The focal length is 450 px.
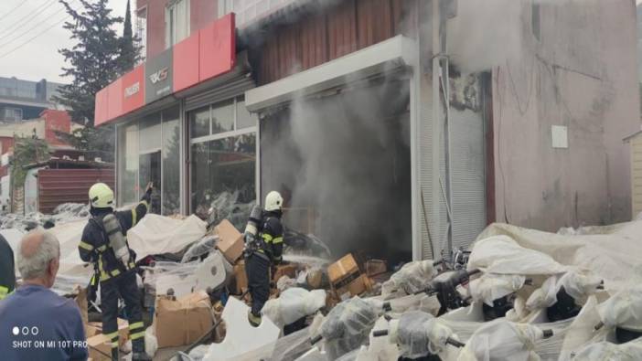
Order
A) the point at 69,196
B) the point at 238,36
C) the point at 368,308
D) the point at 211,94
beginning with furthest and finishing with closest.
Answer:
the point at 69,196 → the point at 211,94 → the point at 238,36 → the point at 368,308

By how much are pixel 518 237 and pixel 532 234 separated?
0.67 feet

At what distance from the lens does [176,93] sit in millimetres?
9680

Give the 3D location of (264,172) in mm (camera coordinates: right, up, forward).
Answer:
(-1049, 153, 8398)

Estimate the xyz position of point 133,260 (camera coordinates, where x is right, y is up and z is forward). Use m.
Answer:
(-2.09, -0.89, 5.02)

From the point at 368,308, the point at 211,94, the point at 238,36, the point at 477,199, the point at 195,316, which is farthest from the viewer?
the point at 211,94

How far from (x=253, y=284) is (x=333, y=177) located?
375 cm

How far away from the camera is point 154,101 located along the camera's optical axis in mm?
10508

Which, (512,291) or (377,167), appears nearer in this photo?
(512,291)

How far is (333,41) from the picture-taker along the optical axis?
6820 millimetres

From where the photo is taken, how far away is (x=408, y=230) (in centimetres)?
866

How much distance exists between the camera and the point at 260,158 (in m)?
8.34

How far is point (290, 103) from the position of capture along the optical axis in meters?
7.47

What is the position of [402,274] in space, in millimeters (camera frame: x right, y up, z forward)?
(790, -909, 4348)

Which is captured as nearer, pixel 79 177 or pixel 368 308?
pixel 368 308

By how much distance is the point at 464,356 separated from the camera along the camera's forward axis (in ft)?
7.04

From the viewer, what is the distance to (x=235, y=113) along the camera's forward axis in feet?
30.2

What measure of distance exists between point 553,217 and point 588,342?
527 cm

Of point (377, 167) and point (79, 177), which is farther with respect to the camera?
point (79, 177)

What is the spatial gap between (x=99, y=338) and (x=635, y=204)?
8504 millimetres

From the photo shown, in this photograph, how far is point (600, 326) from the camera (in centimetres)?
265

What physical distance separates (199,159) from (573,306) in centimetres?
870

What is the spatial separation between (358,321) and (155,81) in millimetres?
8883
